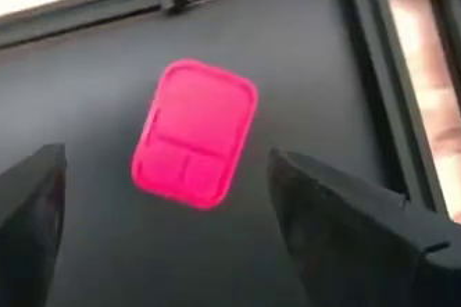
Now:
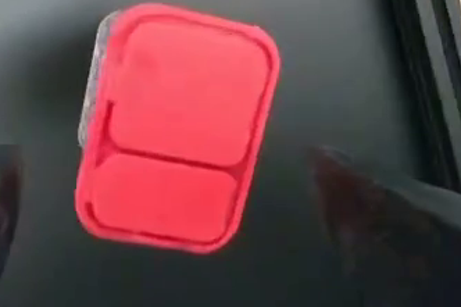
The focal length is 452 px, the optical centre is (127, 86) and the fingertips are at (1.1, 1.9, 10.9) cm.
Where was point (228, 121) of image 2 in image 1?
[222, 128]
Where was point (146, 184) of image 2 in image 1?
[173, 159]
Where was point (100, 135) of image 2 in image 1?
[150, 127]
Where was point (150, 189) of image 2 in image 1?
[175, 163]
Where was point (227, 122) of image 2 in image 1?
[221, 129]
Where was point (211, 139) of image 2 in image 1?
[212, 138]
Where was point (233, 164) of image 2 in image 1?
[224, 153]
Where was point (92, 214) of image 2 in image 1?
[140, 173]
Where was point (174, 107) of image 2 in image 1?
[192, 117]
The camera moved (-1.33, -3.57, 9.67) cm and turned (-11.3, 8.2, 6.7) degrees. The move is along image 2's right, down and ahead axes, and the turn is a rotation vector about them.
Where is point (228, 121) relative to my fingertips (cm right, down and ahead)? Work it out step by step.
In image 1: (222, 128)
Lens distortion: small
With the camera's turn undone = (222, 128) rotated by (11.3, -8.2, -6.7) degrees = (155, 31)
Shift in y = 31 - 121 = -90 px
Pixels from centre = 31 - 86 = -55 px
Depth = (focal length * move down - pixels from centre * move ahead) / shift = (452 * (-3.57) - (-55) * 9.67) / (-90) = (-1613.64 - (-531.85)) / (-90) = -1081.79 / (-90) = 12.0 cm
Right of the camera = (x - centre x) * depth / focal length = (228 - 127) * 12.0 / 452 = 2.7 cm
Down from the camera = (y - centre y) * depth / focal length = (121 - 86) * 12.0 / 452 = 0.9 cm
From the fingertips = (right, down, depth) - fingertips = (2.7, 0.9, 12.0) - (1.1, 1.9, 10.9) = (1.6, -1.0, 1.1) cm
Between the fingers? maybe
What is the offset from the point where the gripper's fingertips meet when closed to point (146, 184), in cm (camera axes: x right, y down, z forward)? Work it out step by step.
In image 1: (173, 159)
Lens distortion: small
With the camera's turn undone = (173, 159) rotated by (11.3, -8.2, -6.7) degrees = (111, 67)
Shift in y = 67 - 184 = -117 px
Pixels from centre = 67 - 86 = -19 px
Depth = (focal length * move down - pixels from centre * move ahead) / shift = (452 * (-3.57) - (-19) * 9.67) / (-117) = (-1613.64 - (-183.73)) / (-117) = -1429.91 / (-117) = 12.2 cm
Right of the camera = (x - centre x) * depth / focal length = (146 - 127) * 12.2 / 452 = 0.5 cm
Down from the camera = (y - centre y) * depth / focal length = (184 - 86) * 12.2 / 452 = 2.6 cm
From the fingertips = (right, down, depth) - fingertips = (0.5, 2.6, 12.2) - (1.1, 1.9, 10.9) = (-0.6, 0.7, 1.3) cm
Between the fingers? maybe
